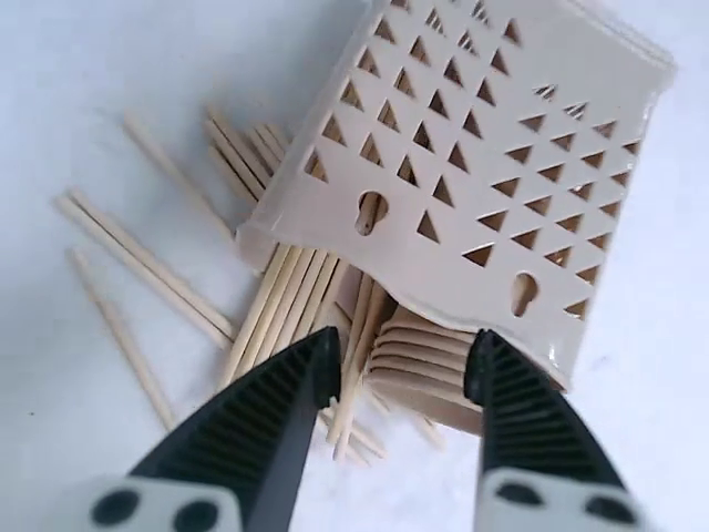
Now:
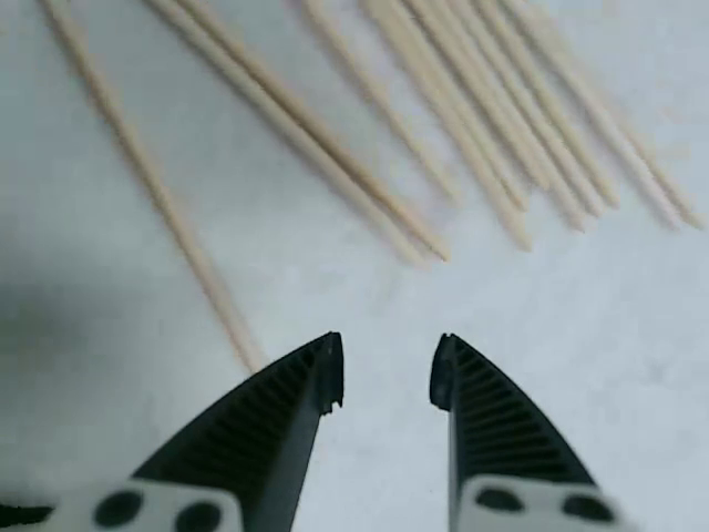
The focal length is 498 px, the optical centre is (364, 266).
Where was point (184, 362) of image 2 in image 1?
out of view
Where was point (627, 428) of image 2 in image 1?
out of view
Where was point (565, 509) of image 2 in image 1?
on the gripper
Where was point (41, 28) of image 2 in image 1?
[99, 332]
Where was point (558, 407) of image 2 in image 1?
out of view
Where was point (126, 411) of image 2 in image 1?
out of view
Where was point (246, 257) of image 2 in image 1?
hidden
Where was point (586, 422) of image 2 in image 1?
out of view
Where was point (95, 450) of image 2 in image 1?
out of view
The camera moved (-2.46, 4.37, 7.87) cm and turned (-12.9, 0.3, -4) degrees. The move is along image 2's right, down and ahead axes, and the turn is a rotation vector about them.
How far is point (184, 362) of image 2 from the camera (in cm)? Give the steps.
Same point in image 1: out of view, so can't triangulate
Depth ≈ 17.5 cm
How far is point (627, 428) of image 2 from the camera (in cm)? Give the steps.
Same point in image 1: out of view, so can't triangulate
Depth ≈ 22.1 cm
